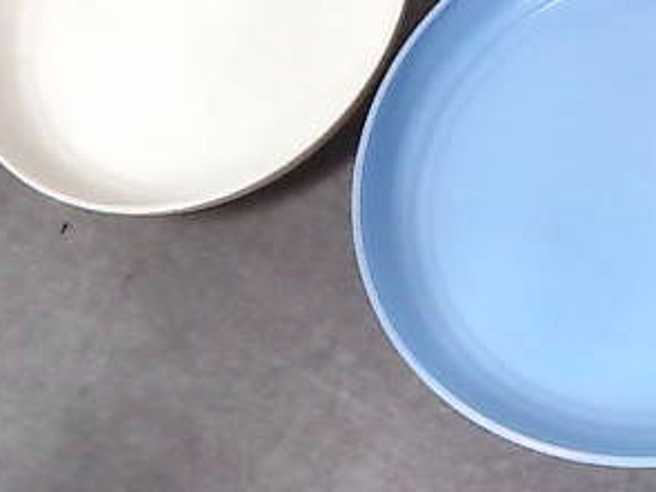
Tell me how far into the scene the surface at (72, 21) sits, measured from the camera. (in centimeters) Answer in a sentence. I'd estimate 46.2 centimeters.
Between the surface at (72, 21) and the surface at (230, 428), how far is it (centimeters)? Tell me briefly. Somewhere around 20.3 centimeters.
What's the distance to the surface at (127, 183) from the camera position (centimeters)? Answer in a sentence. I'd estimate 41.2 centimeters.
does the surface at (470, 366) sit further than 59 centimeters away from the lens
Write 1 for yes and 0 for no. 0
What distance is there between the surface at (127, 183) and the surface at (43, 119) (centimeters)? Tell me briefly. About 5.8 centimeters.
Which of the surface at (43, 119) and the surface at (468, 181) is at the greater distance from the camera? Tell me briefly. The surface at (43, 119), I'd say.
Between the surface at (230, 428) and the surface at (30, 90), which is at greater depth? Answer in a sentence. It would be the surface at (30, 90).
